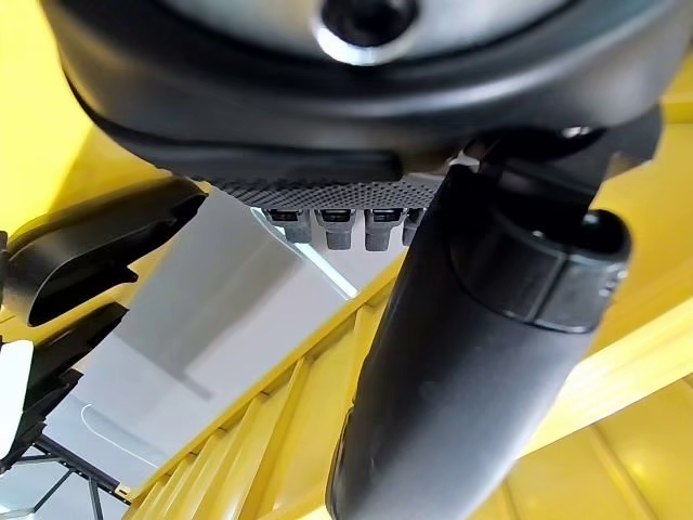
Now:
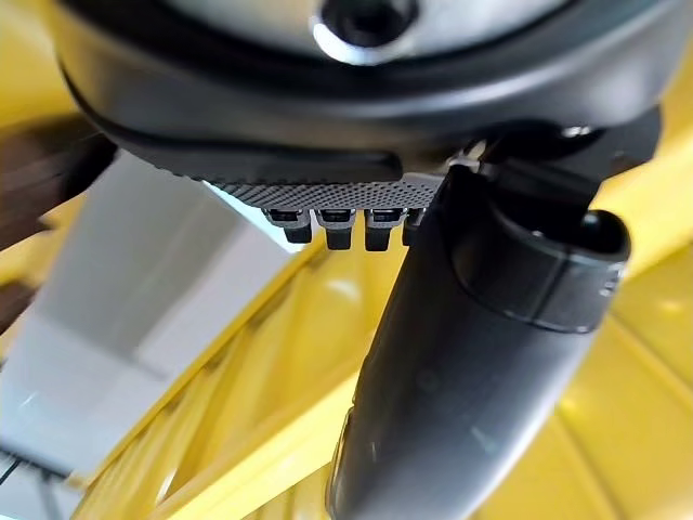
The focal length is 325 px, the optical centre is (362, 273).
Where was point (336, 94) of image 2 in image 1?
on the gripper
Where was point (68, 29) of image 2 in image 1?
on the gripper
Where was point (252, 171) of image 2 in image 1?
on the gripper
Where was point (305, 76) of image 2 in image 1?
on the gripper
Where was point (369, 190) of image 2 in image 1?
on the gripper
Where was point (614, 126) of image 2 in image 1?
on the gripper
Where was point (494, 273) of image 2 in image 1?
on the gripper
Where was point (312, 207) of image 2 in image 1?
on the gripper
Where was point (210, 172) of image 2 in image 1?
on the gripper
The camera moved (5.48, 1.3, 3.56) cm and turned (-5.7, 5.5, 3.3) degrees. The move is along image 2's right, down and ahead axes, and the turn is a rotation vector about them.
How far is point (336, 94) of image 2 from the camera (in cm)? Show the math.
In image 1: it moves with the camera, so can't triangulate
Depth ~ 4.7 cm
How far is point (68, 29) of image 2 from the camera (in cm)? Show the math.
In image 1: it moves with the camera, so can't triangulate
Depth ~ 4.1 cm
